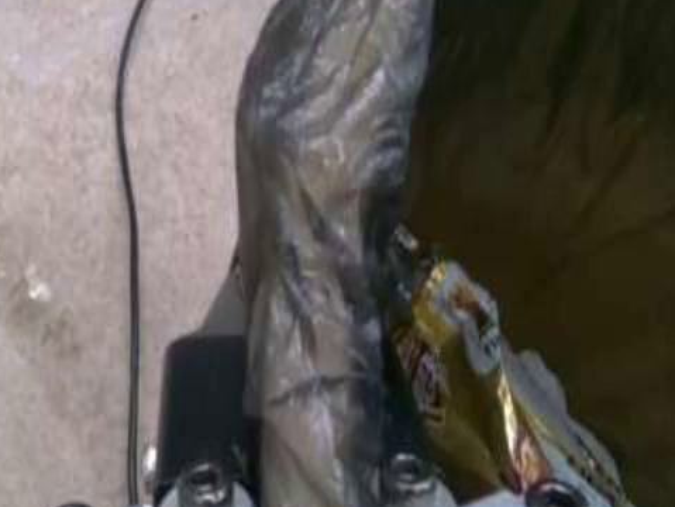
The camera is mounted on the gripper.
- closer one (point (127, 117), point (144, 347)): point (144, 347)
- depth of point (141, 264) (inches): 20
- point (16, 220) depth estimate (inches): 20
- range delta point (9, 35) minus point (157, 313) (inches): 4
- range point (127, 117) to point (157, 313) (inches): 6
